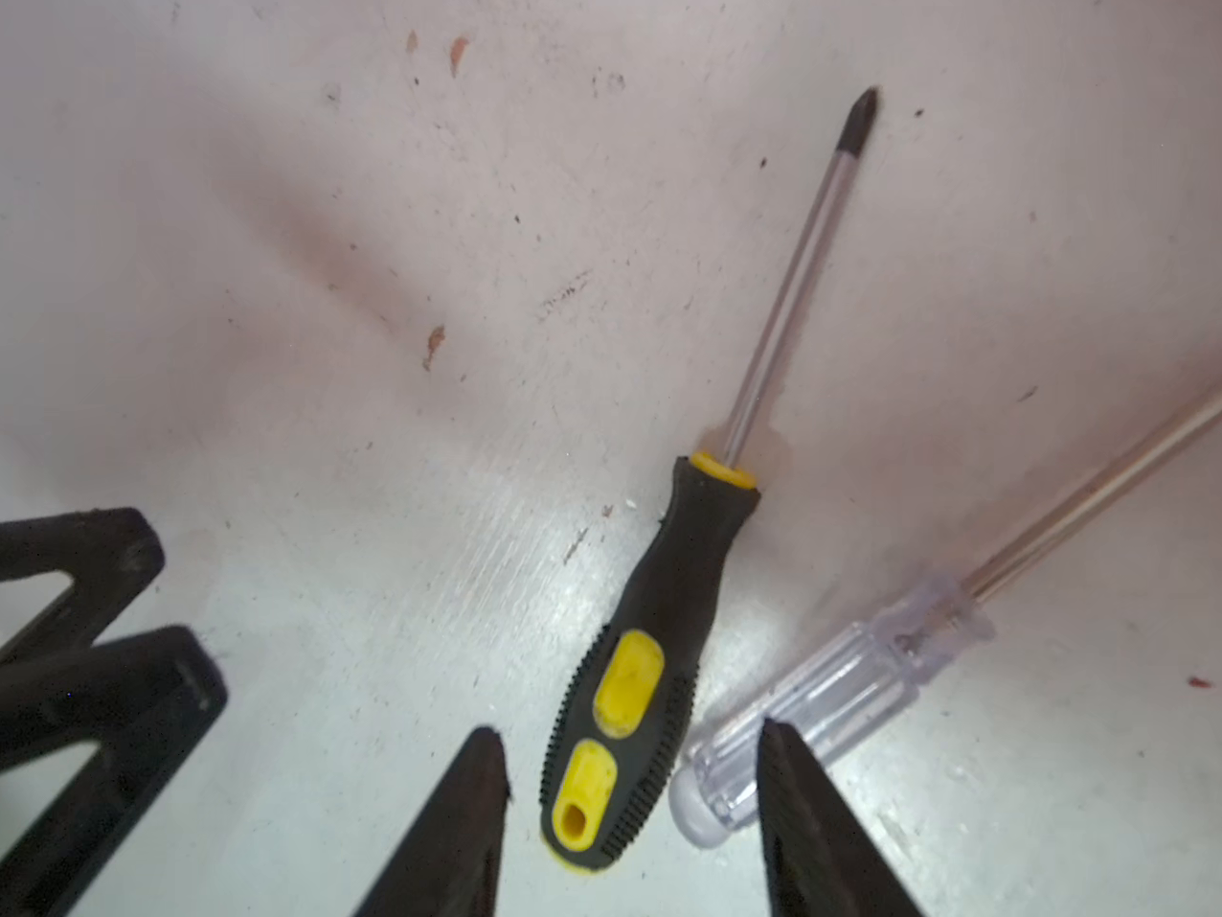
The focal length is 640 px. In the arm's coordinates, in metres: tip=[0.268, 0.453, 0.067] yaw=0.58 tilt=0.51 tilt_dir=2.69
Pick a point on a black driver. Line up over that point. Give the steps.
Black driver: pixel (684, 558)
Where the gripper would land: (660, 663)
Gap right in the picture ~ 0.004 m
Gap up in the picture ~ 0.019 m
Picture right, in the arm's axes = (cos(yaw), sin(yaw)) = (cos(0.58), sin(0.58)) = (0.836, 0.548)
Picture up, in the arm's axes = (-sin(yaw), cos(yaw)) = (-0.548, 0.836)
Move = gap right * picture right + gap up * picture up = 0.004 * (0.836, 0.548) + 0.019 * (-0.548, 0.836) = (-0.007, 0.018) m
Target = tip + move = (0.268, 0.453) + (-0.007, 0.018) = (0.261, 0.471) m
Distance to move = sqrt((-0.007)**2 + 0.018**2) = 0.019 m
Already lined up (within 0.02 m)? 0.019 < 0.02, so yes
